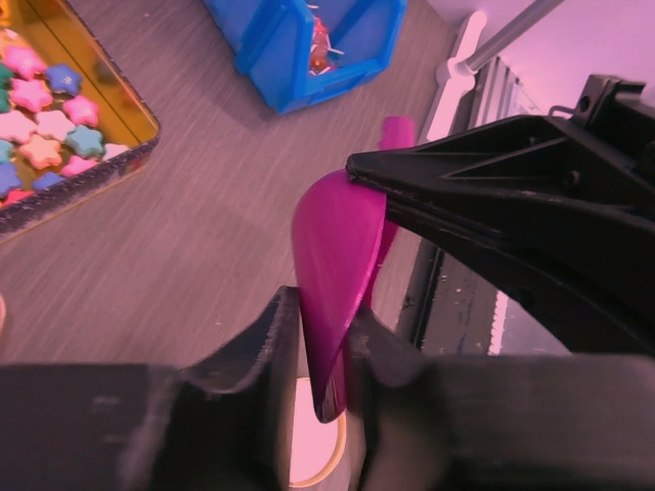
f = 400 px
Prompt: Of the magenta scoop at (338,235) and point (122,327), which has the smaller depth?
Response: the magenta scoop at (338,235)

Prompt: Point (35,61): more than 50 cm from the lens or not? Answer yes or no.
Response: no

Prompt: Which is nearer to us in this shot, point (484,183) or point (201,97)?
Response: point (484,183)

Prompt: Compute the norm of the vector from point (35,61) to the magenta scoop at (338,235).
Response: 29.4 cm

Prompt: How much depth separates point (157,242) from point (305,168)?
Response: 10.4 cm

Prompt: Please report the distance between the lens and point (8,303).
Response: 25.7 cm

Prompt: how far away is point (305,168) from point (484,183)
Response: 29.7 cm

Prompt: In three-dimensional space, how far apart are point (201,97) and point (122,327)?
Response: 21.9 cm

